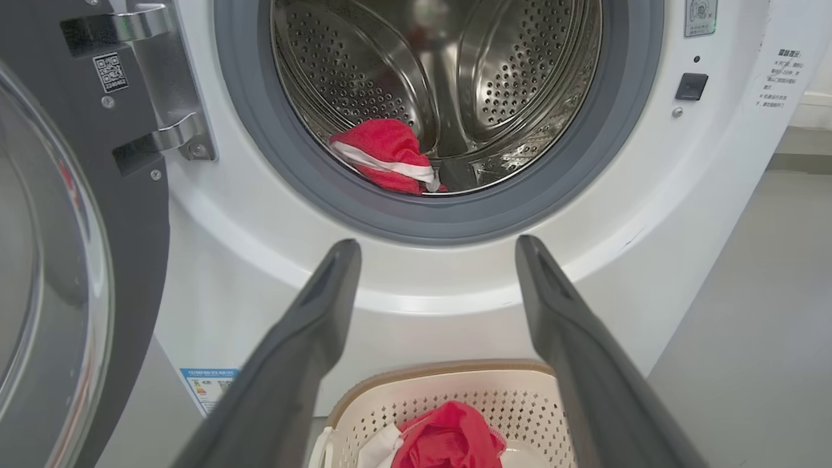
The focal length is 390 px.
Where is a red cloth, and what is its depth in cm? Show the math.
Position in the image: (452, 448)
Edge pixels: (403, 439), (503, 439)
Size in pixels = 503 - 403 = 100 px
Real size ≈ 10.6 cm
Depth = focal length · real size / size in pixels = 390 · 10.6 / 100 = 41.3 cm
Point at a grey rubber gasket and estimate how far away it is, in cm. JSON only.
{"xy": [452, 219], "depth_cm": 39.6}
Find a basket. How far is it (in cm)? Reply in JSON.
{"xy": [508, 388], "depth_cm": 49.1}
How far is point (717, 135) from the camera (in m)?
0.339
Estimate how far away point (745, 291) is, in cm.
82.8
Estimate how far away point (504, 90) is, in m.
0.664
